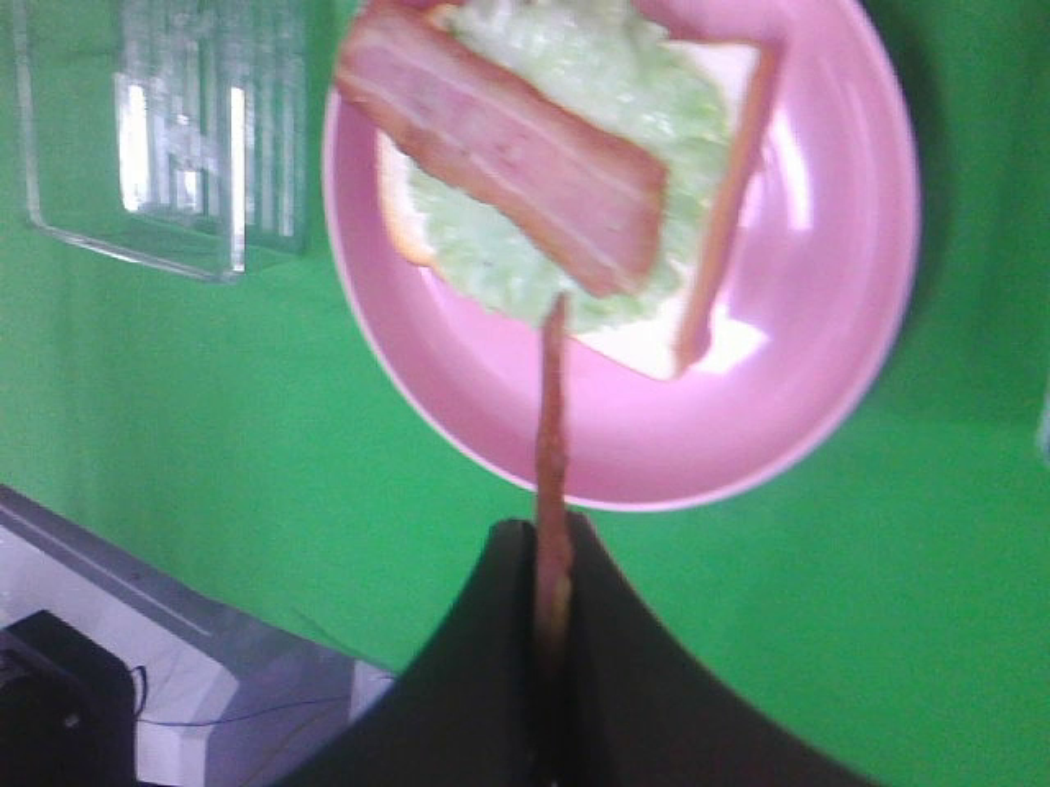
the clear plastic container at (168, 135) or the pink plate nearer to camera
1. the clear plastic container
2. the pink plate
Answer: 2.
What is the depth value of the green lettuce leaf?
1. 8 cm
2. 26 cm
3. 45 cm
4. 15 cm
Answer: 2.
